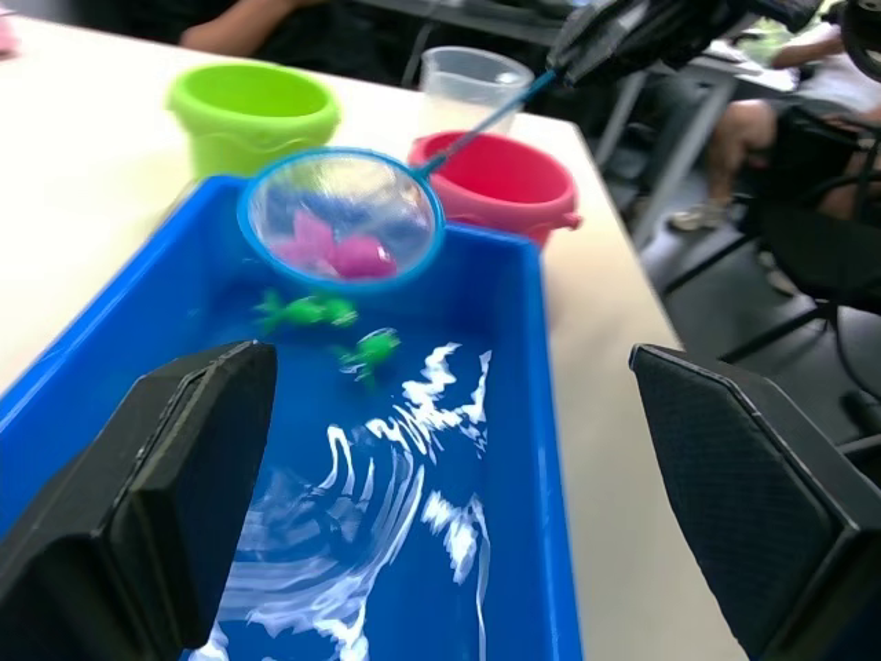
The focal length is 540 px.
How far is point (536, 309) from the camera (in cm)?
24.9
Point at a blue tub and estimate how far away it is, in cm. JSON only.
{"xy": [405, 530], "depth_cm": 22.5}
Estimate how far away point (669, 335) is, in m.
0.396
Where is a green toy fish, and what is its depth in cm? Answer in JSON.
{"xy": [375, 350], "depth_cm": 28.3}
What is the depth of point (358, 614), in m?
0.198
